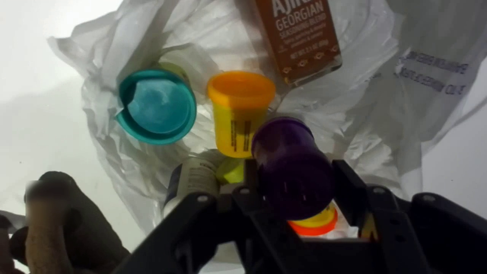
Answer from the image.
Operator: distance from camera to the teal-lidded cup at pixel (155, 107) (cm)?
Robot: 18.0 cm.
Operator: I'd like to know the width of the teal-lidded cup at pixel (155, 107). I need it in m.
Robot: 0.046 m.
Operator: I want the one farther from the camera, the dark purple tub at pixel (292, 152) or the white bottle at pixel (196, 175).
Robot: The white bottle.
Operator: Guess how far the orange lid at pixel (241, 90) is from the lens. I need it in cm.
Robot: 19.6 cm.
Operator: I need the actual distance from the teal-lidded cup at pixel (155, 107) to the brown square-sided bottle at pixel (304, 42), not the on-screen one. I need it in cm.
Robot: 10.4 cm.
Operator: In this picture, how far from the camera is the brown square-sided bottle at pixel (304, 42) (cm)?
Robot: 17.8 cm.
